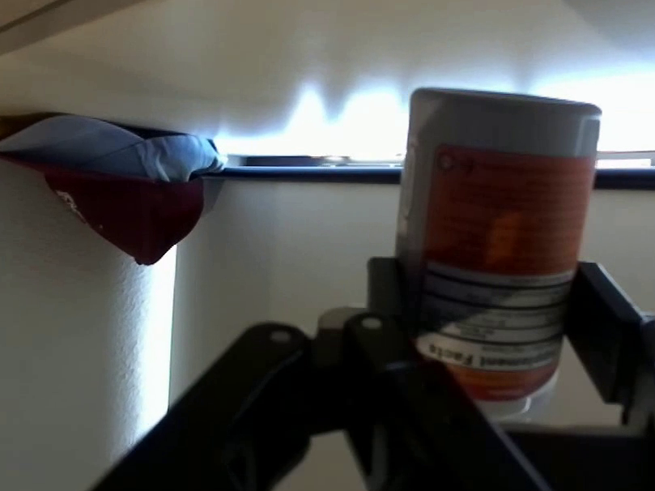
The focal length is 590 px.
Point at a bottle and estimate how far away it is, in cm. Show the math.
Location: (504, 207)
Opposite edges: (395, 243), (577, 265)
Span in pixels = √((577 − 395)² + (265 − 243)²) = 183 px
Real span ≈ 4.7 cm
Depth = focal length × real span ÷ span in pixels = 590 × 4.7 ÷ 183 = 15.2 cm
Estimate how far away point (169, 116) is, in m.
0.606
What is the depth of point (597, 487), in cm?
8.4
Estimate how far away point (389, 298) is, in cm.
13.7
